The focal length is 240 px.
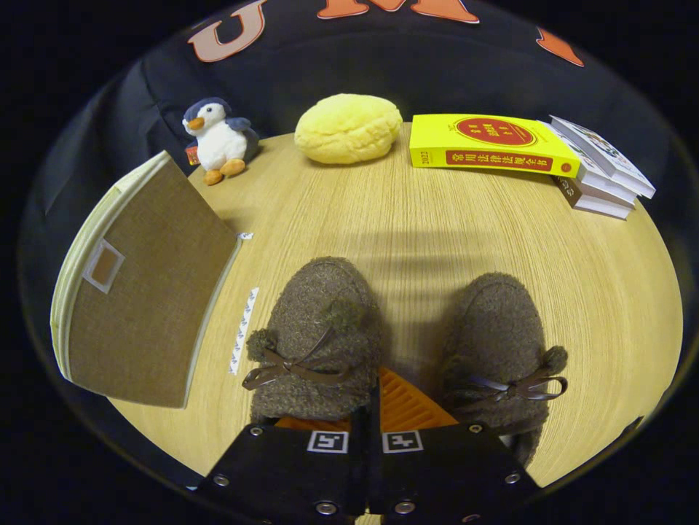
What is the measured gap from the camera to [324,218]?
291 millimetres

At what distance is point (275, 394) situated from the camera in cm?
9.4

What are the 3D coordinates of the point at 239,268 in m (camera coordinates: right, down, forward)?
(-0.136, 0.008, 0.275)

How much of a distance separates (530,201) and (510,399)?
10.92 inches

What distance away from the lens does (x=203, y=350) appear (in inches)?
8.66

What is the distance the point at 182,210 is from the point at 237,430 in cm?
25.9

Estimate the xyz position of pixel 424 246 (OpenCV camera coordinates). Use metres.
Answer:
(0.077, -0.020, 0.237)

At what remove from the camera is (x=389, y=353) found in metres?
0.186

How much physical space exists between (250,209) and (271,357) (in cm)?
29.2

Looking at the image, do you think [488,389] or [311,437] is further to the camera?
[488,389]

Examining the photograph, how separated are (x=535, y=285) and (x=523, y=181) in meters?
0.188

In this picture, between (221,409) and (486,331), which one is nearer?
(486,331)

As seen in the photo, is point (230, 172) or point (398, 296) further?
point (230, 172)

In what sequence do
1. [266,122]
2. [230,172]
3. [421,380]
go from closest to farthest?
[421,380] → [230,172] → [266,122]

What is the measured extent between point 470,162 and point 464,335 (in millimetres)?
270

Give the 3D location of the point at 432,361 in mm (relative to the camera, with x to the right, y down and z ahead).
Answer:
(67, 94, 174)

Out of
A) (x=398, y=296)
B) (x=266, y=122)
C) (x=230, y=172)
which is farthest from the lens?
(x=266, y=122)

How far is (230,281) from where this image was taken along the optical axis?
266mm

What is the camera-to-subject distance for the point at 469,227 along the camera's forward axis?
236mm

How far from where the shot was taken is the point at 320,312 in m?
0.131

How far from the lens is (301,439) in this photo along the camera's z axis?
6.1cm

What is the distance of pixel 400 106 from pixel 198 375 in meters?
0.685

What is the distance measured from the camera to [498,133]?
259 millimetres
